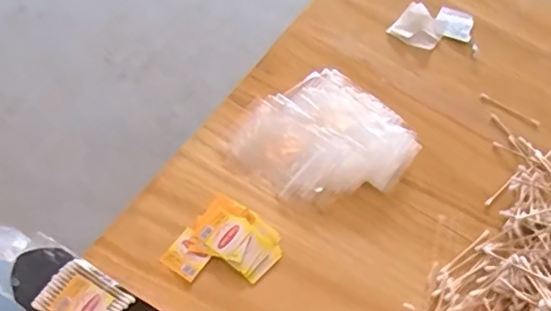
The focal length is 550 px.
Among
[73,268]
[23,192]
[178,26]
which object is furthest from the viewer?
[178,26]

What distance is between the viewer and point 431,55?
2.222ft

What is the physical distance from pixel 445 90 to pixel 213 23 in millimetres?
807

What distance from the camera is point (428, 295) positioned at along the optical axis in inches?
20.46

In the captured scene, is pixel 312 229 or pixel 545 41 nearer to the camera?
pixel 312 229

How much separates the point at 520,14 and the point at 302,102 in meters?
0.329

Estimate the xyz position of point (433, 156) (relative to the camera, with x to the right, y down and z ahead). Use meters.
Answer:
(0.173, 0.002, 0.604)

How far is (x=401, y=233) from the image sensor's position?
55.1 centimetres

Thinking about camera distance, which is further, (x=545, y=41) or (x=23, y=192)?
(x=23, y=192)

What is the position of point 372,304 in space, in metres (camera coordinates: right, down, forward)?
(0.091, 0.139, 0.518)

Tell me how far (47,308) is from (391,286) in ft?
1.031

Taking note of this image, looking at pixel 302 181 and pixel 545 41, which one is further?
pixel 545 41

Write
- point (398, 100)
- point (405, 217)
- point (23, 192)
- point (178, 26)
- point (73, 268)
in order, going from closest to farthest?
point (73, 268), point (405, 217), point (398, 100), point (23, 192), point (178, 26)

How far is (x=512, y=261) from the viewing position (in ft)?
1.704

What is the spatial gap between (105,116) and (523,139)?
3.259 ft

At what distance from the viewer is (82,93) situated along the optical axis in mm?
1272

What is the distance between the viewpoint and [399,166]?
0.571 metres

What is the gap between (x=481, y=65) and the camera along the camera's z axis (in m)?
0.668

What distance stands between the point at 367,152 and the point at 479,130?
0.151m

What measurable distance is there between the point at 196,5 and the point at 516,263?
3.359 ft

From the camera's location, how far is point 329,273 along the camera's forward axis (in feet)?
1.742

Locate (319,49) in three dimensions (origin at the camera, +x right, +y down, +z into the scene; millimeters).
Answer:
(53, -128, 669)

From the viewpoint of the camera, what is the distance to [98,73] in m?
1.266
